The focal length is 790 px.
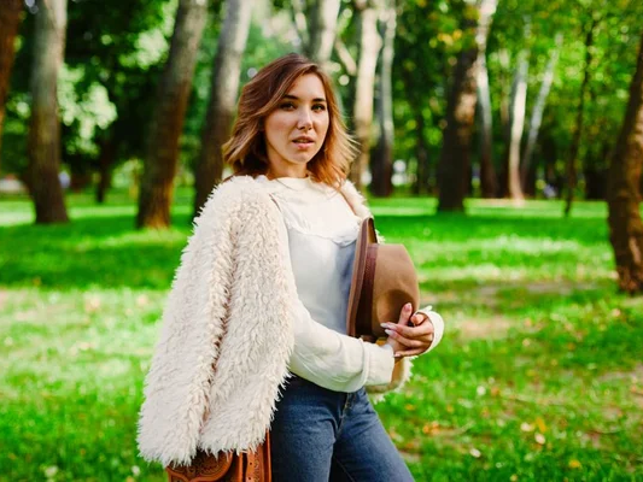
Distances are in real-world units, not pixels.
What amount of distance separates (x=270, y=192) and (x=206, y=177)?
13411 mm

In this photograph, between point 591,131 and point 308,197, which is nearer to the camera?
point 308,197

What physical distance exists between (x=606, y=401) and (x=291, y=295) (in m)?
4.43

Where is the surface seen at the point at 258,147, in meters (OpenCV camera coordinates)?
(-0.21, -0.31, 2.58)

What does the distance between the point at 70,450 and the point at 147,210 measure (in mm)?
11378

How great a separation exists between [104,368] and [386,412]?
2.51 metres

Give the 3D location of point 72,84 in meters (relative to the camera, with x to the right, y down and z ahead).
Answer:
(-8.85, -5.56, 27.90)

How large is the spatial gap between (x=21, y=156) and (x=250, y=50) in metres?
16.7

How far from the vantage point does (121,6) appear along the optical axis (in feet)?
92.2

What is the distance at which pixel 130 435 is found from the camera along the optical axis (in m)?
5.18

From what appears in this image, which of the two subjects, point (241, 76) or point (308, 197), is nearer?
point (308, 197)

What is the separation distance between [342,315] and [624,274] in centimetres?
734

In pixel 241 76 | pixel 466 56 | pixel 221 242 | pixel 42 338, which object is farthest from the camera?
pixel 241 76

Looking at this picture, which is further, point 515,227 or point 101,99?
point 101,99

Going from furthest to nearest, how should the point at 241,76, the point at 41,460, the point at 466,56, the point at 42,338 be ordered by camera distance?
1. the point at 241,76
2. the point at 466,56
3. the point at 42,338
4. the point at 41,460

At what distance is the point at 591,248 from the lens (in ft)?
44.3

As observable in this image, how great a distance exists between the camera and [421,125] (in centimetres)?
4332

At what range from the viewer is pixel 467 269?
11533mm

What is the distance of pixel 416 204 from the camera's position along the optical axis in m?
28.9

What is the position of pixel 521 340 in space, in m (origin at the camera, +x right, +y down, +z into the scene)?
(1.96, 0.98, 7.74)

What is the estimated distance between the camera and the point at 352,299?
2.32m

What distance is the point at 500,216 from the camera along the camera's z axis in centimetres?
2148

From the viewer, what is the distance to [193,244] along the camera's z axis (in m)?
2.33
